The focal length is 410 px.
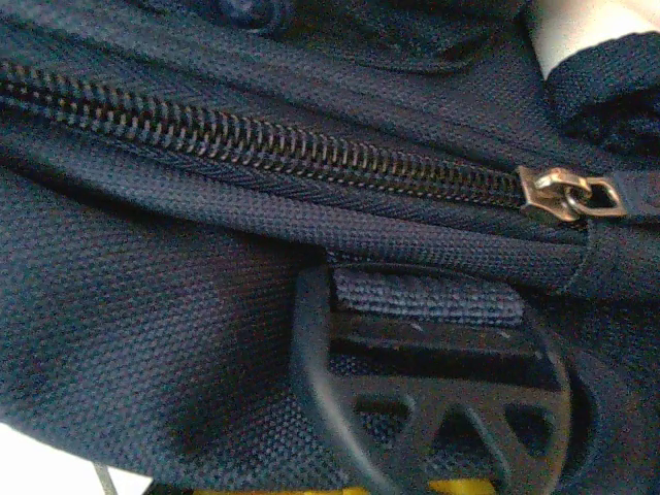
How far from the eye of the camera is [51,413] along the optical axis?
6.7 cm

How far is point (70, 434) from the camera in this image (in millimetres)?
67

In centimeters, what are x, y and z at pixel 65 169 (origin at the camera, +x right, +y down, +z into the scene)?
(-5.2, -1.6, 8.0)

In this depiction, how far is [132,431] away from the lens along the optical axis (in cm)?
6.8

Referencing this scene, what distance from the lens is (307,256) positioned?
92mm

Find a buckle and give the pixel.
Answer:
(443, 402)

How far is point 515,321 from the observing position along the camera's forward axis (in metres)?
0.08

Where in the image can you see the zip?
(309, 155)

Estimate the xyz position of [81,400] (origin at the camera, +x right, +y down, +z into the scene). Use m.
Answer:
(-0.042, 0.025, 0.068)

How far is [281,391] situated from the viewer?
82 mm

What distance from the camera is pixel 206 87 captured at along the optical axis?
0.309 ft

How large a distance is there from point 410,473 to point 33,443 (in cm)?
15.0

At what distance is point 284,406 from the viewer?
2.99 inches
